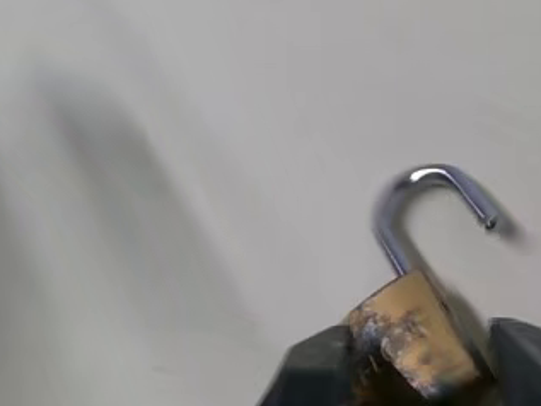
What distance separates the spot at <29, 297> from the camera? 17.8 centimeters.
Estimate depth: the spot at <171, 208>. 16.1 centimeters.
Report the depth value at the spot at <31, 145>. 21.3 centimeters.
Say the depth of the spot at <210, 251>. 14.7 centimeters.
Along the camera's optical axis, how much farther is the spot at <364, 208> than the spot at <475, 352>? 3.4 centimeters.
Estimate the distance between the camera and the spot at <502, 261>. 10.8 centimeters.
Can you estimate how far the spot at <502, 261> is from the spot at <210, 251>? 6.4 centimeters.
